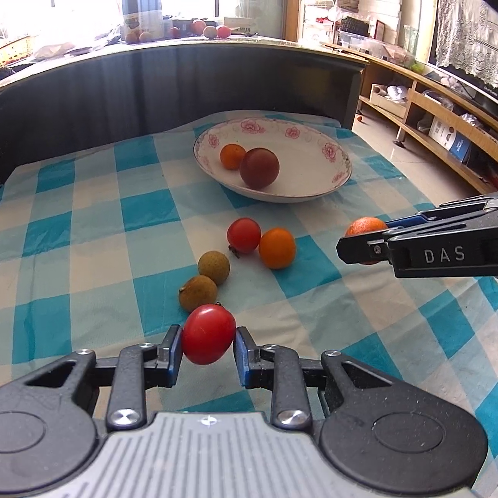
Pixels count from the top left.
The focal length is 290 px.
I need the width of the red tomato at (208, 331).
around 0.026 m
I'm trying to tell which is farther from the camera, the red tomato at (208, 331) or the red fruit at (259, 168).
the red fruit
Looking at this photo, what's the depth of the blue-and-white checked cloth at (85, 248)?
around 0.252 m
